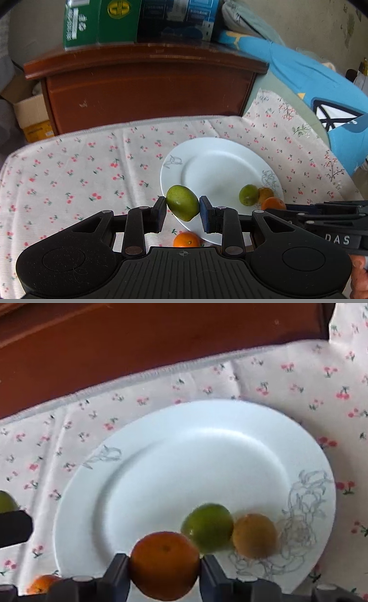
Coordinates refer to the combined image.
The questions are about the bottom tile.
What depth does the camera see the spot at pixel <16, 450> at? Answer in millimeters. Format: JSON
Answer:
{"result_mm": 383}
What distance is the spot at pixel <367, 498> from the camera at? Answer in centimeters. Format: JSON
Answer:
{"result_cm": 22.8}
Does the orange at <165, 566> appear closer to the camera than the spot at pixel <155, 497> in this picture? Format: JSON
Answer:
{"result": true}
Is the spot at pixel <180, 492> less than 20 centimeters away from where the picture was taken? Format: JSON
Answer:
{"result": false}
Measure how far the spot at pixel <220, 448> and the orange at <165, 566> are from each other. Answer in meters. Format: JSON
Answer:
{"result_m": 0.173}
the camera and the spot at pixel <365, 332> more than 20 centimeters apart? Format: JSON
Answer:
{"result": true}
